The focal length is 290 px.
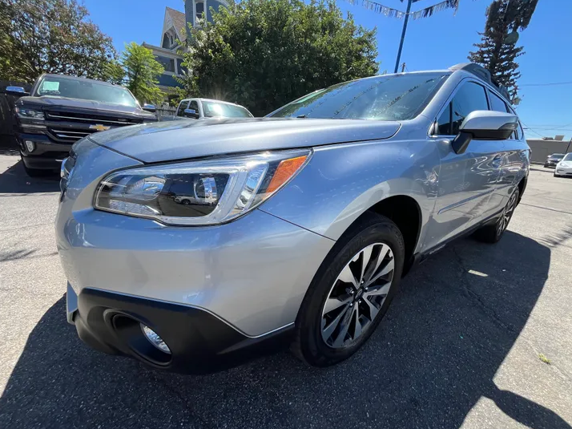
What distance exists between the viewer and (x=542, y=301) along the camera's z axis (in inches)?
99.3

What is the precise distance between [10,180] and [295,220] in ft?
20.0

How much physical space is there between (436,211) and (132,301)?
177cm

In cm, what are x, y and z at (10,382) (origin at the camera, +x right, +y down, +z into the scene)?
(-127, 78, 134)

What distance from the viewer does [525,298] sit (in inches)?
99.5

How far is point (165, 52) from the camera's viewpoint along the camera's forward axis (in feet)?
81.4

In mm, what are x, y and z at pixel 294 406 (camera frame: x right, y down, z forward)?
(39, 891, 1362)

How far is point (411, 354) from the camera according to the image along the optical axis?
1.75 meters

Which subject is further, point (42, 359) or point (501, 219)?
point (501, 219)

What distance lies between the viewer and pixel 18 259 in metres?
2.41

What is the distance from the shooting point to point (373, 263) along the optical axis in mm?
1595

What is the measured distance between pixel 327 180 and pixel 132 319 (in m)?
0.91

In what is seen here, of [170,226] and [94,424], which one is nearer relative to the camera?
[170,226]

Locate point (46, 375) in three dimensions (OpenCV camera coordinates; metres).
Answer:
(-1.15, 0.77, 1.40)

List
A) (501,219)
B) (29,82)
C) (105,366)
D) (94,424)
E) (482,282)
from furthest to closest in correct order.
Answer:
1. (29,82)
2. (501,219)
3. (482,282)
4. (105,366)
5. (94,424)

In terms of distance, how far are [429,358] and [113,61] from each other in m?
18.2

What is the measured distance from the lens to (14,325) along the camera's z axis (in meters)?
1.70

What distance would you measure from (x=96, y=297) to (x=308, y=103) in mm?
2184

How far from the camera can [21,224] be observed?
123 inches

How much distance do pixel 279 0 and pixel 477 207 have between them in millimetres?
12979

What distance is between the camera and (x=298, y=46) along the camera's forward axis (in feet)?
38.0

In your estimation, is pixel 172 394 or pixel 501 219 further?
pixel 501 219

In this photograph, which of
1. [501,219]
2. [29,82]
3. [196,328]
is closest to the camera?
[196,328]
